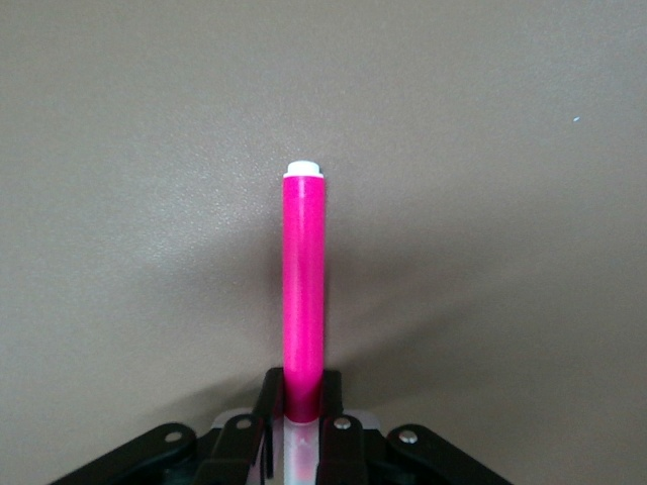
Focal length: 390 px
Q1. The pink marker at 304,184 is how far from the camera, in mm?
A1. Approximately 133 mm.

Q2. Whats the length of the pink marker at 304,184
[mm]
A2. I make the pink marker at 304,184 about 96 mm.

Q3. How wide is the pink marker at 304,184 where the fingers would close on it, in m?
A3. Probably around 0.014 m.

